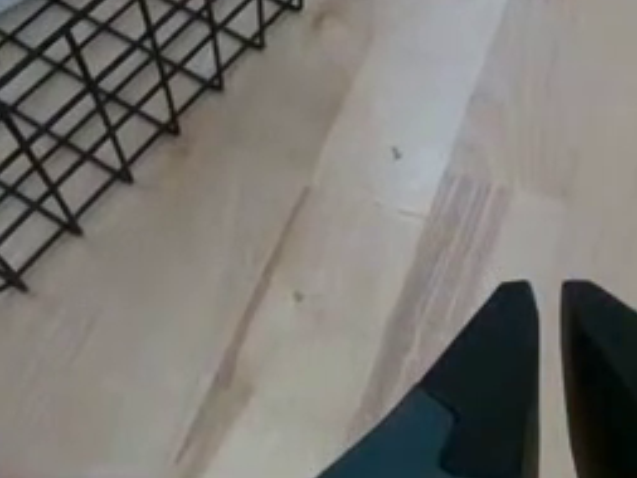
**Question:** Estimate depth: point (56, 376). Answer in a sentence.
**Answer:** I'd estimate 29 centimeters.

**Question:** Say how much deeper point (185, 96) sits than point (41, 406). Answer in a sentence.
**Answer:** My estimate is 5 centimeters.

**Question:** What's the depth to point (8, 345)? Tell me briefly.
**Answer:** Roughly 29 centimeters.

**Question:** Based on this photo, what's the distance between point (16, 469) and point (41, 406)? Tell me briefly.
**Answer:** Around 2 centimeters.

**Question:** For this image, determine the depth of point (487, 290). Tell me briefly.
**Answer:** 28 centimeters from the camera.

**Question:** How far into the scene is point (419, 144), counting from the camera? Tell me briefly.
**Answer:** About 31 centimeters.

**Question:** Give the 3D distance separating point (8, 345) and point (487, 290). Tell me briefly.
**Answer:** Looks like 16 centimeters.

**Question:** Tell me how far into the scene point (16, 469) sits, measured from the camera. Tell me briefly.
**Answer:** Close to 27 centimeters.

